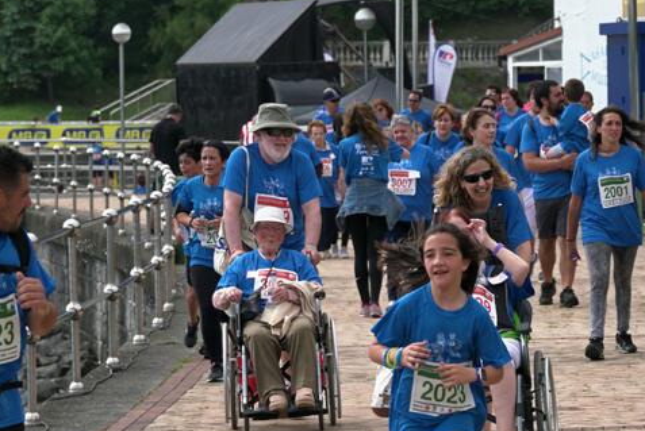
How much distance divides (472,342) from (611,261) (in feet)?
33.1

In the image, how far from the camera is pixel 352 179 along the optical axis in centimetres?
2015

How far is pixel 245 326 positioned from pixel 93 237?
10.3m

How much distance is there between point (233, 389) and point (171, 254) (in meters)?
7.57

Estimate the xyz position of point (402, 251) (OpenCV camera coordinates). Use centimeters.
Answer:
(35, 16, 978)

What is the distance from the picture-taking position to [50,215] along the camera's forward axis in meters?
34.4

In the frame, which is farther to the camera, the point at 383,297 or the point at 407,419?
the point at 383,297

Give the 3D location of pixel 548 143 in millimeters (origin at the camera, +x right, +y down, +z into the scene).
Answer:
(2161, -687, 21409)

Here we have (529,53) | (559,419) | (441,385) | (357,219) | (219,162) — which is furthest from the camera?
(529,53)

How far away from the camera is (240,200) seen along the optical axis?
47.0 feet

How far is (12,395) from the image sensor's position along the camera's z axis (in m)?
7.46

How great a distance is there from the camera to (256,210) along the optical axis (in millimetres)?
14099

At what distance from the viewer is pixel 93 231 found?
24.0 metres

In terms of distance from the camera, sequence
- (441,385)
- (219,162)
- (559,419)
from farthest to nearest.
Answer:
(219,162) → (559,419) → (441,385)

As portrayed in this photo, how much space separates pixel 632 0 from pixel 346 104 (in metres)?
8.58

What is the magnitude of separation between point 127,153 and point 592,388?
28.0 metres

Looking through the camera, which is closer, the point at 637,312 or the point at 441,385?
the point at 441,385

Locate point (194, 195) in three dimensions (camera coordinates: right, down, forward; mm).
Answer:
(-965, -152, 16955)

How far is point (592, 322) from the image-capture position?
1650 centimetres

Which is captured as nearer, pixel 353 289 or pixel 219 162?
pixel 219 162

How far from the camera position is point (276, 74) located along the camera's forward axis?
42.3m

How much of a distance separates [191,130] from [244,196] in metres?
30.3

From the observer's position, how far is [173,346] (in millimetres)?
19240
